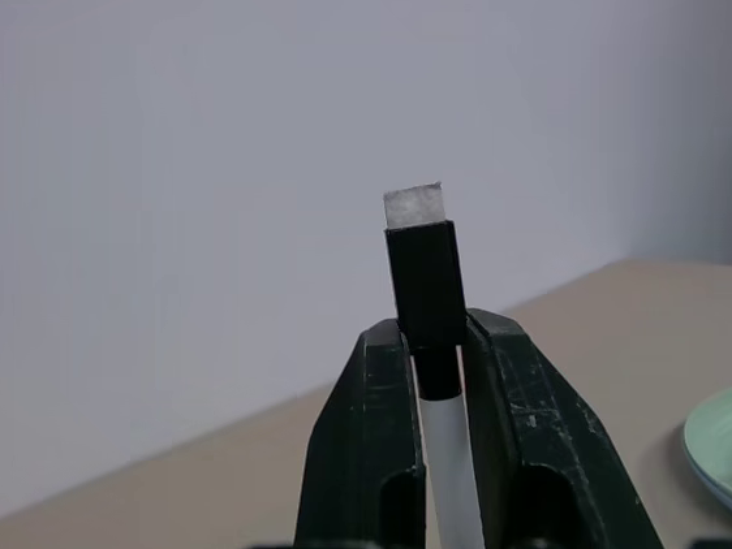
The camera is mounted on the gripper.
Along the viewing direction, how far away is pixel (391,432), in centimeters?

6.5 centimeters

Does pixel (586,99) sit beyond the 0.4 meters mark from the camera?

yes

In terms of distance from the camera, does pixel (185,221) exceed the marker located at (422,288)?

yes

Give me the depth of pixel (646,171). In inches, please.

34.9 inches

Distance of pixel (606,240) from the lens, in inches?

34.4 inches

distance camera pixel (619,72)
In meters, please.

0.827 meters

